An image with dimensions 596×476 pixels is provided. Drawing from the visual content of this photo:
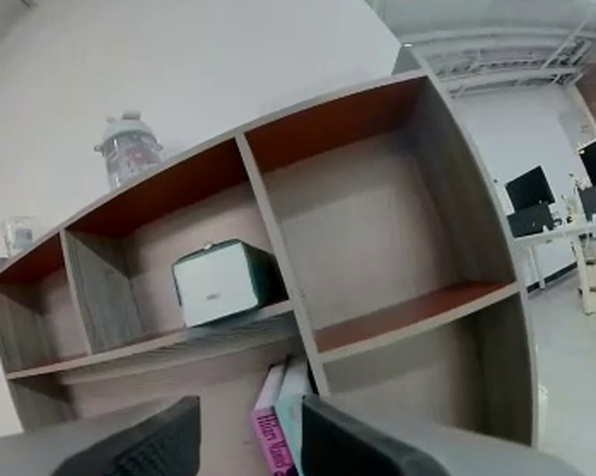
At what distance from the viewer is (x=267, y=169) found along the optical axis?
41.3 centimetres

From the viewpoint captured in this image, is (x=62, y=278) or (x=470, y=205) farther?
(x=62, y=278)

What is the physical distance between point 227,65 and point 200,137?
0.17 meters

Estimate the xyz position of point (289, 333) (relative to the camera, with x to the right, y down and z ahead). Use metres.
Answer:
(-0.010, 0.147, 0.382)

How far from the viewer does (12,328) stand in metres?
0.33

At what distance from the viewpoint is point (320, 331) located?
36.5cm

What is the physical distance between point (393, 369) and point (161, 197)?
452 millimetres

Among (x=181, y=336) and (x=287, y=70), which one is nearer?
(x=181, y=336)

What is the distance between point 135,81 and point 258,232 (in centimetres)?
47.6

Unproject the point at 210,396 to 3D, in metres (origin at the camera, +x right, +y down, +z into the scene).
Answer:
(-0.143, 0.274, 0.375)

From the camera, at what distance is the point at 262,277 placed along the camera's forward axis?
283mm

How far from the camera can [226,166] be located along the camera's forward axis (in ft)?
1.17

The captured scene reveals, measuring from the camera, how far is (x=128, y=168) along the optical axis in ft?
1.11

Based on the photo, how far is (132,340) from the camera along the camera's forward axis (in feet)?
1.20

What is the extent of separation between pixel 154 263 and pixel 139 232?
0.07 m

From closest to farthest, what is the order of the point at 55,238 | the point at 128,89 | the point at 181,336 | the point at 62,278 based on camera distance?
1. the point at 181,336
2. the point at 55,238
3. the point at 62,278
4. the point at 128,89

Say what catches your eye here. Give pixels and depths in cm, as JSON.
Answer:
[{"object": "pack", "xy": [227, 282], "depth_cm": 24.5}]

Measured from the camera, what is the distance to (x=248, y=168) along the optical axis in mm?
292
